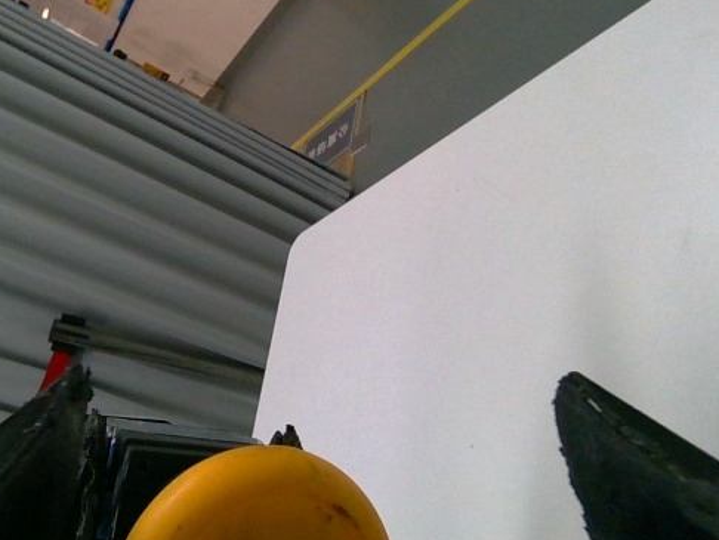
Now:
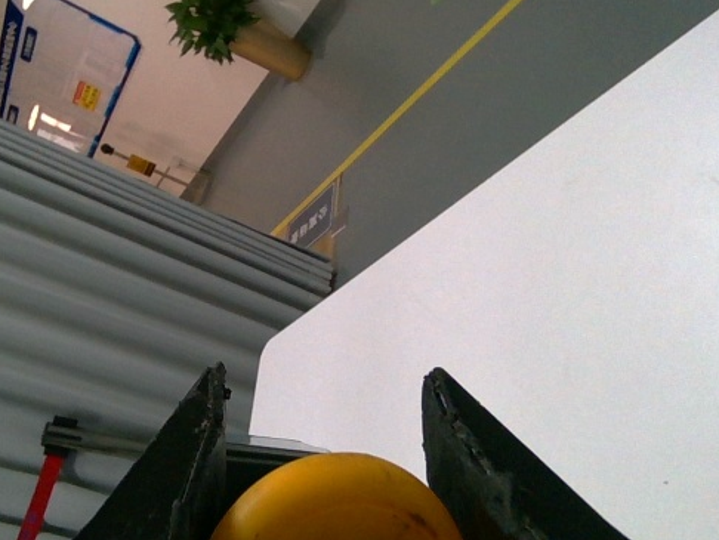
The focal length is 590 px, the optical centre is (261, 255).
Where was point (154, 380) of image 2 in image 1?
[163, 286]
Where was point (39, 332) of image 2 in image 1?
[48, 227]
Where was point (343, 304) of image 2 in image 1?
[389, 191]
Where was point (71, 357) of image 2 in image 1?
[80, 255]
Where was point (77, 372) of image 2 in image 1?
[86, 271]
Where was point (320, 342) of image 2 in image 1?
[359, 232]
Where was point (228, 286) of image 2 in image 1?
[243, 196]
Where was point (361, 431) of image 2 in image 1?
[407, 320]
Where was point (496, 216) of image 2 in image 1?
[591, 84]
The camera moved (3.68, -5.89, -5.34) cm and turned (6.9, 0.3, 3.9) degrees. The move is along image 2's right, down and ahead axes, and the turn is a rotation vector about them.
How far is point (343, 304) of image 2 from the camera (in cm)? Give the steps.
Same point in image 1: (389, 191)
Lens distortion: small
Corrected for the turn = (389, 191) rotated by (-6.9, -0.3, -3.9) degrees = (383, 254)
Parallax in y = 254 - 304 = -50 px
Pixels from centre = 254 - 255 = -1 px
Depth = (focal length * move down - pixels from centre * move ahead) / parallax = (590 * (-5.89) - (-1) * (-5.34)) / (-50) = (-3475.1 - 5.34) / (-50) = -3480.44 / (-50) = 69.6 cm
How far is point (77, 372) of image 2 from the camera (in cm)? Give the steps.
Same point in image 1: (86, 271)
Lens distortion: small
Corrected for the turn = (86, 271) rotated by (-6.9, -0.3, -3.9) degrees = (84, 355)
Parallax in y = 355 - 372 = -17 px
Pixels from centre = 355 - 255 = 100 px
Depth = (focal length * move down - pixels from centre * move ahead) / parallax = (590 * (-5.89) - 100 * (-5.34)) / (-17) = (-3475.1 - (-534)) / (-17) = -2941.1 / (-17) = 173.0 cm
